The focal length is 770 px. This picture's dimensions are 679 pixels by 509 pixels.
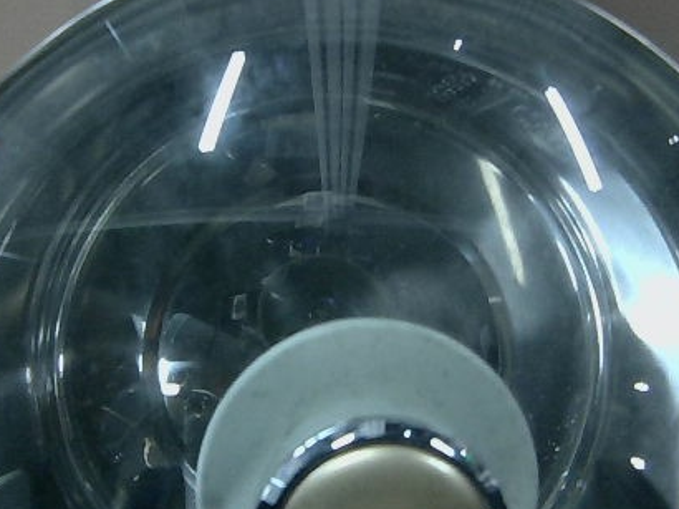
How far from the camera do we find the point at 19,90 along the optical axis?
17.9 cm

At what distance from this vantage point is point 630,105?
19.0 centimetres

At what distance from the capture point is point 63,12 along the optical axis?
0.303 metres

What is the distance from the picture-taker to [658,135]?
0.626 ft

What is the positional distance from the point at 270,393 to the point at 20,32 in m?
0.228

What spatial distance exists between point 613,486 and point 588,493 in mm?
109

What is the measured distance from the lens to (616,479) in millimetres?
142

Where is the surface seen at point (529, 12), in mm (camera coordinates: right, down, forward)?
(46, -58, 183)

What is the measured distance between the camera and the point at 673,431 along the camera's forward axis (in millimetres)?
216

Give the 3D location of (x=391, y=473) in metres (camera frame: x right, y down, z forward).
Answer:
(0.009, 0.036, 0.128)

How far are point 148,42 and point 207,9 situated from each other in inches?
0.66

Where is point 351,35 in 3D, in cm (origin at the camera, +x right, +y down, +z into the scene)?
(0.3, -5.7, 19.7)

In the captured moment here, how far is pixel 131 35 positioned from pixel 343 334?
0.304 ft

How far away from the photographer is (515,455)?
0.147 metres

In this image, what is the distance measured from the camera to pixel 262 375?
0.148 meters

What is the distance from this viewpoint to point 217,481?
0.146 metres
